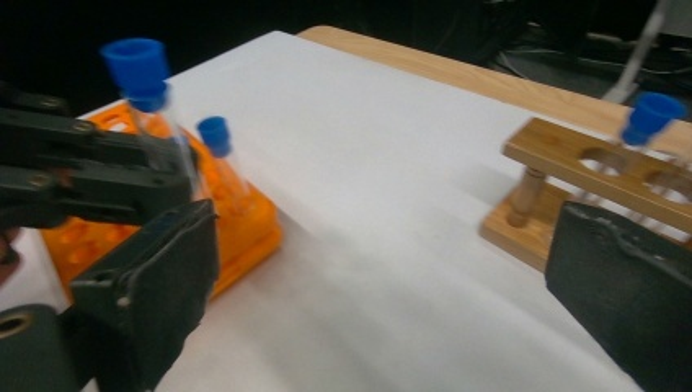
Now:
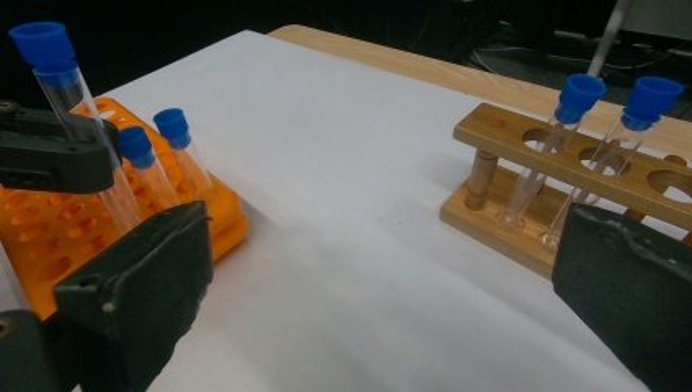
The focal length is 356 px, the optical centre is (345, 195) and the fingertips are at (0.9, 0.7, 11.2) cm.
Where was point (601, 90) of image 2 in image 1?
[677, 111]
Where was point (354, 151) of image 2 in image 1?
[390, 160]
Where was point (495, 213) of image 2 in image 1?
[539, 231]
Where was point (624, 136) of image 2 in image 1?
out of view
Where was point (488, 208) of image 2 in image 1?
[532, 226]
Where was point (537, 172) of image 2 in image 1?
[591, 193]
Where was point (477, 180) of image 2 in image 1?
[522, 197]
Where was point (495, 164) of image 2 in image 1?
[543, 181]
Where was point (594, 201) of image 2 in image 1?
[657, 227]
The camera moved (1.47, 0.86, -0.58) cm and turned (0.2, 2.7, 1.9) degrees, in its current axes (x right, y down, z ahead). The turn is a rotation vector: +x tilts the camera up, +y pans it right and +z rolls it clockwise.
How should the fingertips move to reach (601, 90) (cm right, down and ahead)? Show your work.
In image 1: (677, 111)
Lens distortion: small
Without the rotation = (677, 111) rotated by (-0.2, -2.7, -1.9) degrees = (644, 105)
Parallax in x = 644 - 601 = 43 px
Pixels from centre = 644 - 345 = 299 px
Depth = (focal length * move right - pixels from centre * move ahead) / parallax = (356 * 1.47 - 299 * (-0.58)) / 43 = (523.32 - (-173.42)) / 43 = 696.74 / 43 = 16.2 cm
Right of the camera ~ 11.8 cm
Down from the camera ~ -4.8 cm
Offset = (right, down, depth) - fingertips = (11.8, -4.8, 16.2) - (0.9, 0.7, 11.2) = (10.9, -5.5, 5.0) cm
Between the fingers? no
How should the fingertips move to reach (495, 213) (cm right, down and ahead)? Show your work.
In image 1: (539, 231)
Lens distortion: small
Without the rotation = (539, 231) rotated by (-0.2, -2.7, -1.9) degrees = (519, 225)
Parallax in x = 519 - 495 = 24 px
Pixels from centre = 519 - 345 = 174 px
Depth = (focal length * move right - pixels from centre * move ahead) / parallax = (356 * 1.47 - 174 * (-0.58)) / 24 = (523.32 - (-100.92)) / 24 = 624.24 / 24 = 26.0 cm
Right of the camera = (x - centre x) * depth / focal length = (495 - 345) * 26.0 / 356 = 11.0 cm
Down from the camera = (y - centre y) * depth / focal length = (213 - 195) * 26.0 / 356 = 1.3 cm
Offset = (right, down, depth) - fingertips = (11.0, 1.3, 26.0) - (0.9, 0.7, 11.2) = (10.1, 0.6, 14.8) cm
Between the fingers? no
